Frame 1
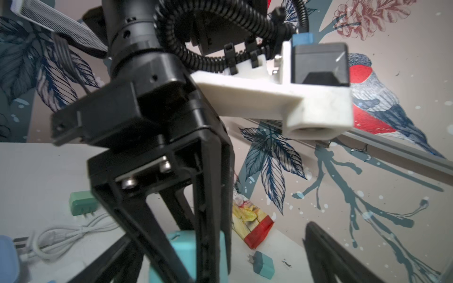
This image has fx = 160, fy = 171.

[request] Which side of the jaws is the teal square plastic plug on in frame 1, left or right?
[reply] left
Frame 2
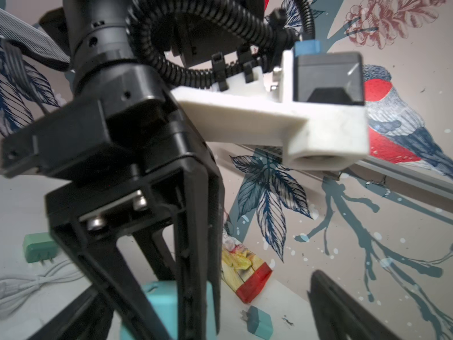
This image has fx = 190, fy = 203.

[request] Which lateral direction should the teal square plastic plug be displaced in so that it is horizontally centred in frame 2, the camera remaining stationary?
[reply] right
